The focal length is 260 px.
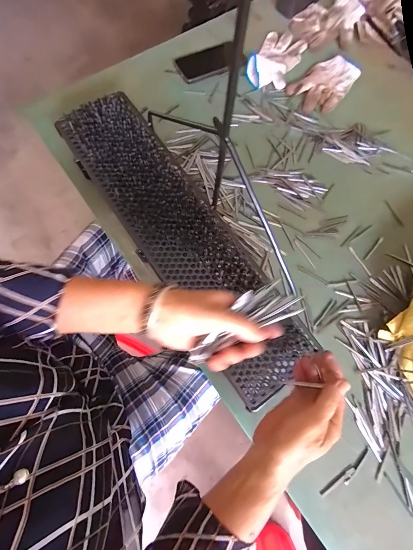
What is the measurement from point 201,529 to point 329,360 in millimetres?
226

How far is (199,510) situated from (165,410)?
0.192m

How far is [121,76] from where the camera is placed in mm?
628

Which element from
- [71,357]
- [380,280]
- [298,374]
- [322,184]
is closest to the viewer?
[298,374]

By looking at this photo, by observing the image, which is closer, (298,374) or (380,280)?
(298,374)

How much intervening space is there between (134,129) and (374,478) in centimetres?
71.7

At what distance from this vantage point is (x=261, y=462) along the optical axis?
274 millimetres

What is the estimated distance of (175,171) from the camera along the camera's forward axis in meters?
0.456

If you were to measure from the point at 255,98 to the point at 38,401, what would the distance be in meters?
0.702

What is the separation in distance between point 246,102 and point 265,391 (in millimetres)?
613

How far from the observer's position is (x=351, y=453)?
426 mm

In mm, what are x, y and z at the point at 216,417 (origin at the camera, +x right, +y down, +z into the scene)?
(38, 523, 960)

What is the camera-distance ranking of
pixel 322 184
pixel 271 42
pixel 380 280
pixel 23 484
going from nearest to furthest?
pixel 23 484, pixel 380 280, pixel 322 184, pixel 271 42

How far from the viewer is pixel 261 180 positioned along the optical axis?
554 mm

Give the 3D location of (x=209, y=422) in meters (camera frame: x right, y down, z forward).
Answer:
(0.010, 0.542, 0.963)

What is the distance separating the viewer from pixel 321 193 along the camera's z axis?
0.551m

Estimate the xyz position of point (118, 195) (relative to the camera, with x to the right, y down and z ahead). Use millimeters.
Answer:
(-150, -135, 446)

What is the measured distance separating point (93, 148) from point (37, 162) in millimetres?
1203

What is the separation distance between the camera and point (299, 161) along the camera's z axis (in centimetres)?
56.9

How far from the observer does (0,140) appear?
1.365 m

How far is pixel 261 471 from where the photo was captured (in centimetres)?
27.0

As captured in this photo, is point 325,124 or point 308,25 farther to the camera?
point 308,25

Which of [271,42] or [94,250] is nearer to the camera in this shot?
[94,250]
